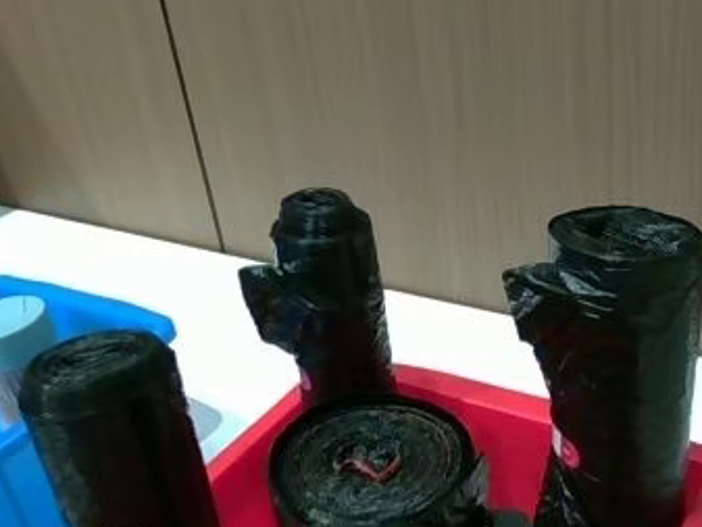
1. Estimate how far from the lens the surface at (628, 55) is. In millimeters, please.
416 mm
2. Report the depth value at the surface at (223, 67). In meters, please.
0.589 m
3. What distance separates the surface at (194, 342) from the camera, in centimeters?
56.4 cm
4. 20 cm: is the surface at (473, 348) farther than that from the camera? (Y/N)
Y
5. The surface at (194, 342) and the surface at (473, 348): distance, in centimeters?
19.2 cm
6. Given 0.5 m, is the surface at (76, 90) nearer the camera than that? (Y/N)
N
